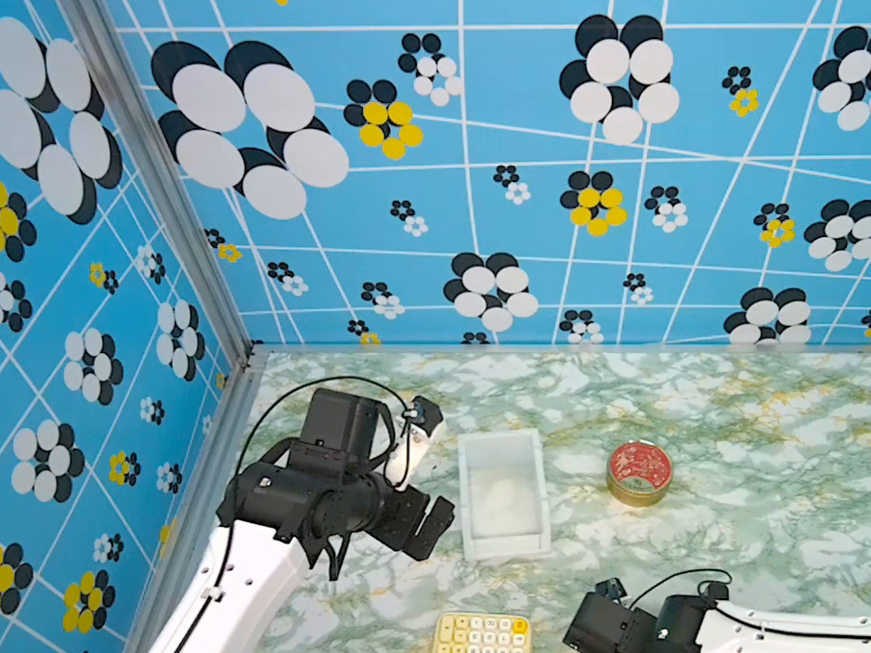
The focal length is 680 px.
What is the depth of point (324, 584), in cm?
94.9
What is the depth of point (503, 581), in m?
0.950
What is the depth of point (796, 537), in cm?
98.8
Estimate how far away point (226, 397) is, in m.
1.225
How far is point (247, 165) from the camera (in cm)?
99.7
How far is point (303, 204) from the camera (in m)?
1.050
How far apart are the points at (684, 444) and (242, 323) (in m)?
0.802
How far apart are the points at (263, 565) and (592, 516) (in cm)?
60.3
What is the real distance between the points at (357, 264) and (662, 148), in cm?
51.4
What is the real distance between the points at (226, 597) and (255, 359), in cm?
85.7
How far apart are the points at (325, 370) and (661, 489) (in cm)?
61.3
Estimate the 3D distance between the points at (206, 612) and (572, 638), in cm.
35.7
